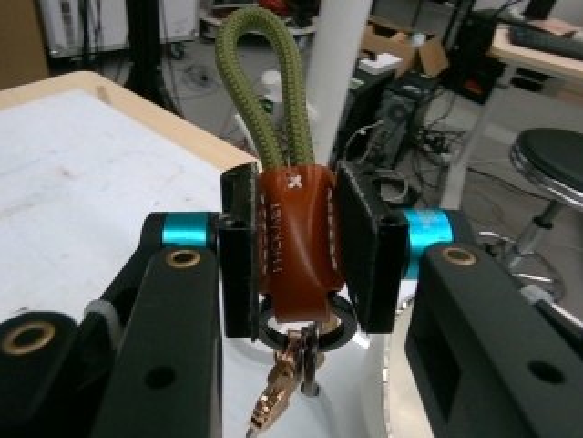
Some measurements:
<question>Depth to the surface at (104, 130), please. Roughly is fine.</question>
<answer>roughly 0.48 m</answer>
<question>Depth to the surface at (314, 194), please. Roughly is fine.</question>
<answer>roughly 0.10 m</answer>
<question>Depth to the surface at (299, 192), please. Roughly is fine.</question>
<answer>roughly 0.10 m</answer>
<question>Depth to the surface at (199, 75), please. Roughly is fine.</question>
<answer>roughly 2.31 m</answer>
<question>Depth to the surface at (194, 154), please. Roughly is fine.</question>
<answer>roughly 0.51 m</answer>
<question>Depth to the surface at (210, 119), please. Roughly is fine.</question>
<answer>roughly 1.93 m</answer>
